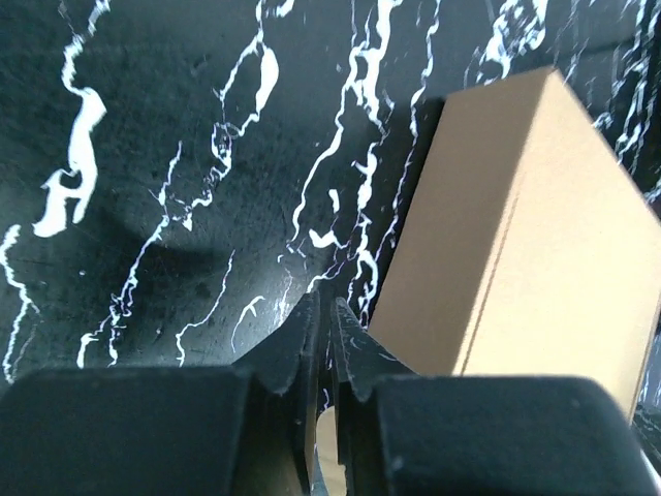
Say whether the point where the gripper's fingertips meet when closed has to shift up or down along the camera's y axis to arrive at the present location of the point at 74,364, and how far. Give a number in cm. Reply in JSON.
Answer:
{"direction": "down", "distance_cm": 2.1}

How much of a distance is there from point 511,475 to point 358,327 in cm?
8.0

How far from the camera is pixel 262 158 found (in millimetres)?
177

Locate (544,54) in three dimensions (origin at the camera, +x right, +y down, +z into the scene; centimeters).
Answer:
(15.9, -14.8, 29.8)

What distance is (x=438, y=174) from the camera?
0.724 ft

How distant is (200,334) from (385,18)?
0.592 ft

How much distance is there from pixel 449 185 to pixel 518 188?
0.120 feet

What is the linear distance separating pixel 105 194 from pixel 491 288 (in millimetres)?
162

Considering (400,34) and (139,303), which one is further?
(400,34)

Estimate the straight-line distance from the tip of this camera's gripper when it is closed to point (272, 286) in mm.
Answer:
46

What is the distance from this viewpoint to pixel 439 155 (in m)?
0.225

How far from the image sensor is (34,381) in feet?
0.112

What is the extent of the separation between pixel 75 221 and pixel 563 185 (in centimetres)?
22.1

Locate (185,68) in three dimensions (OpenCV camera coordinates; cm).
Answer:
(-5.6, -7.0, 15.3)

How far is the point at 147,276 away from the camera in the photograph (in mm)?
155

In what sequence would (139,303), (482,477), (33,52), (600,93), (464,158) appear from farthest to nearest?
(600,93), (464,158), (139,303), (33,52), (482,477)

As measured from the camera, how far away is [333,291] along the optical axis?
208mm

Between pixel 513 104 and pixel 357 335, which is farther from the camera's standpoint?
pixel 513 104

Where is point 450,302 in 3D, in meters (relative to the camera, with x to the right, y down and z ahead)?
(0.055, 0.024, 0.188)

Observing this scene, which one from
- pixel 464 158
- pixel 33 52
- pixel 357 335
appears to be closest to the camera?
pixel 357 335

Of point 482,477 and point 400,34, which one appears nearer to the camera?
point 482,477

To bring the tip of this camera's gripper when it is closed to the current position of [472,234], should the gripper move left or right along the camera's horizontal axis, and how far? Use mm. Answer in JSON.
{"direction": "right", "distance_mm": 68}

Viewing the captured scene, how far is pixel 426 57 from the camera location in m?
0.227

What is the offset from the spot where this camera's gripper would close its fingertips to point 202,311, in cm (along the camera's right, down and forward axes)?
(-5.2, 0.6, 2.0)

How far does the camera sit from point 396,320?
211 mm

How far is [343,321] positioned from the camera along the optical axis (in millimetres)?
112

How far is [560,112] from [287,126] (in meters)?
0.134
